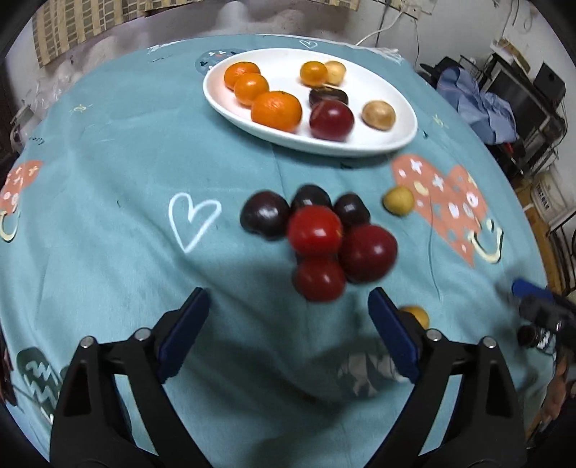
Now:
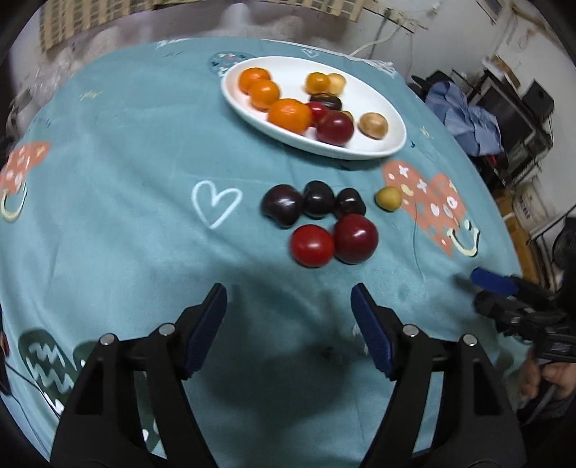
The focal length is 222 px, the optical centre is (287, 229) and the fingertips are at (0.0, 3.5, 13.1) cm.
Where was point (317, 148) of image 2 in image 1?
[311, 146]
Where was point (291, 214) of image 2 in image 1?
[275, 226]
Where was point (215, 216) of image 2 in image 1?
[191, 233]
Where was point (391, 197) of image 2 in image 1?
[401, 199]
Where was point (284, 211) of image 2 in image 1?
[267, 223]
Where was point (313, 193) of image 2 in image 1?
[303, 199]
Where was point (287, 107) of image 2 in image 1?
[272, 101]
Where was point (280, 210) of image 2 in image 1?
[262, 222]
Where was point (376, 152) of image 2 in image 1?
[382, 146]
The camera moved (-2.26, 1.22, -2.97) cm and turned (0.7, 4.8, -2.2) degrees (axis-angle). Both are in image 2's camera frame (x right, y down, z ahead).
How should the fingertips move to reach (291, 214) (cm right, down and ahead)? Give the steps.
In image 1: (275, 226)
Lens distortion: small
With the camera's turn undone = (275, 226) rotated by (-0.7, -4.8, 2.2) degrees = (256, 228)
Disparity in x = 256 - 291 = -35 px
Pixels from centre = 256 - 287 = -31 px
Depth = (focal length · move right - pixels from centre · move ahead) / disparity = (222 · (-2.26) - (-31) · (-2.97)) / (-35) = (-501.72 - 92.07) / (-35) = -593.79 / (-35) = 17.0 cm
Right of the camera = (x - centre x) · depth / focal length = (291 - 287) · 17.0 / 222 = 0.3 cm
Down from the camera = (y - centre y) · depth / focal length = (214 - 229) · 17.0 / 222 = -1.1 cm
Offset = (right, down, depth) - fingertips = (0.3, -1.1, 17.0) - (0.0, 3.5, 13.1) = (0.3, -4.6, 3.9) cm
Would closing now pinch that exact spot? no
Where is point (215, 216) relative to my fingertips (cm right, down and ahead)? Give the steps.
In image 1: (191, 233)
Lens distortion: too large to triangulate
Depth ≈ 16.7 cm
Right of the camera ≈ -5.6 cm
Down from the camera ≈ -1.0 cm
Offset = (right, down, depth) - fingertips = (-5.6, -1.0, 16.7) - (0.0, 3.5, 13.1) = (-5.6, -4.5, 3.6) cm
Would closing now pinch that exact spot? no
